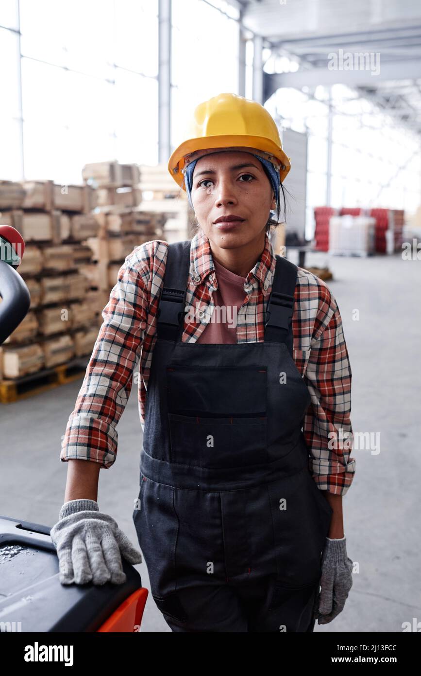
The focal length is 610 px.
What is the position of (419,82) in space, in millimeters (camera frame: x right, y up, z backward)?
(8051, 9816, -23578)

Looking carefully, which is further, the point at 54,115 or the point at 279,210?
the point at 54,115

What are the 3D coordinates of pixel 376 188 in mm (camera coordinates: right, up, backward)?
(7737, 6955, -28641)

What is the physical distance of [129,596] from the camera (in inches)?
40.1

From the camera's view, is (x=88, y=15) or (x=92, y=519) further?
(x=88, y=15)

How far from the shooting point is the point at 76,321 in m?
5.84

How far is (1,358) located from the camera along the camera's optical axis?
507 cm

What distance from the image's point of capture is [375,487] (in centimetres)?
372

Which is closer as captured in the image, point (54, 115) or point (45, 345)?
point (45, 345)

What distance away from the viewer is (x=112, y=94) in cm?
967

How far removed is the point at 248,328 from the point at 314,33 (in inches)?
564

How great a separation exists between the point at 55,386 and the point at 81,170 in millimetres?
2734

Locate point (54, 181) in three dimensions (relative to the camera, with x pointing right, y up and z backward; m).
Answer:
(-1.41, 1.42, -5.56)

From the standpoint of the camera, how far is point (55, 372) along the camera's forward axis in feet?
18.6

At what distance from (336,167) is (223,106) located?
2354 cm

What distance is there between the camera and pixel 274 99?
716 inches

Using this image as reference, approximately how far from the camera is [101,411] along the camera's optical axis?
1.33 m

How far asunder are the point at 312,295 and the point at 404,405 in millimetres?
4038

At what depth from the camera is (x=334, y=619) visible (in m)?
2.52

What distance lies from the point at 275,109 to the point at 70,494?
17440mm

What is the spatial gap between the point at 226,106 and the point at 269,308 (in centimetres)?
49

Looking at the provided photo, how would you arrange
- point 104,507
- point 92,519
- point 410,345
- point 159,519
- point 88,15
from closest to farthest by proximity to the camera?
point 92,519 < point 159,519 < point 104,507 < point 410,345 < point 88,15

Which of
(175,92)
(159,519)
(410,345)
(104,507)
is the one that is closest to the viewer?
(159,519)
